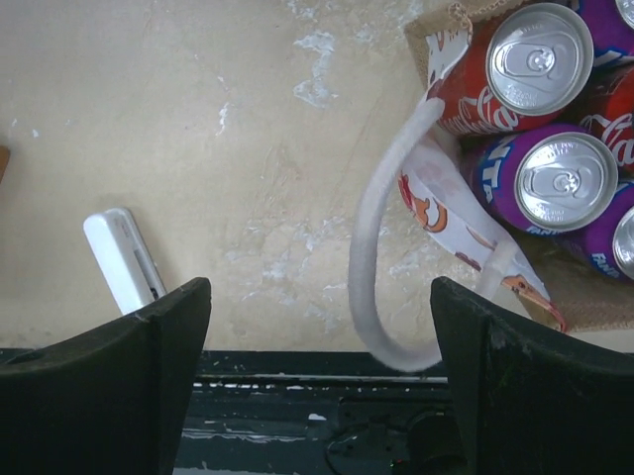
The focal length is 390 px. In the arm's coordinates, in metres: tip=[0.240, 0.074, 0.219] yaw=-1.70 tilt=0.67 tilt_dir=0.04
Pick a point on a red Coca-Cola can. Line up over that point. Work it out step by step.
Red Coca-Cola can: pixel (525, 66)
Going straight down, the gripper lands at: (352, 208)
Offset right in the picture ≈ 0.094 m
Offset up in the picture ≈ 0.092 m
Picture right, in the arm's axes = (cos(yaw), sin(yaw)) = (cos(-1.70), sin(-1.70)) = (-0.129, -0.992)
Picture up, in the arm's axes = (-sin(yaw), cos(yaw)) = (0.992, -0.129)
Move = offset right × picture right + offset up × picture up = 0.094 × (-0.129, -0.992) + 0.092 × (0.992, -0.129) = (0.079, -0.105) m
Goal = tip + move = (0.240, 0.074) + (0.079, -0.105) = (0.319, -0.031) m
Length of the move = √(0.079² + (-0.105)²) = 0.131 m
Lined up before moving (within 0.02 m)? 0.131 ≥ 0.02, so no
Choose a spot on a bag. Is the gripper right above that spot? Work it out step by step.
Bag: pixel (525, 262)
Going straight down, the gripper lands at: (352, 208)
Offset right in the picture ≈ 0.108 m
Offset up in the picture ≈ -0.013 m
Picture right, in the arm's axes = (cos(yaw), sin(yaw)) = (cos(-1.70), sin(-1.70)) = (-0.129, -0.992)
Picture up, in the arm's axes = (-sin(yaw), cos(yaw)) = (0.992, -0.129)
Move = offset right × picture right + offset up × picture up = 0.108 × (-0.129, -0.992) + (-0.013) × (0.992, -0.129) = (-0.027, -0.105) m
Goal = tip + move = (0.240, 0.074) + (-0.027, -0.105) = (0.213, -0.031) m
Length of the move = √((-0.027)² + (-0.105)²) = 0.108 m
Lined up (within 0.02 m)? 0.108 ≥ 0.02, so no
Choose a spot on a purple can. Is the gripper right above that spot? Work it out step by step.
Purple can: pixel (547, 178)
Going straight down, the gripper lands at: (352, 208)
Offset right in the picture ≈ 0.113 m
Offset up in the picture ≈ 0.035 m
Picture right, in the arm's axes = (cos(yaw), sin(yaw)) = (cos(-1.70), sin(-1.70)) = (-0.129, -0.992)
Picture up, in the arm's axes = (-sin(yaw), cos(yaw)) = (0.992, -0.129)
Move = offset right × picture right + offset up × picture up = 0.113 × (-0.129, -0.992) + 0.035 × (0.992, -0.129) = (0.020, -0.117) m
Goal = tip + move = (0.240, 0.074) + (0.020, -0.117) = (0.260, -0.043) m
Length of the move = √(0.020² + (-0.117)²) = 0.119 m
Lined up (within 0.02 m)? 0.119 ≥ 0.02, so no
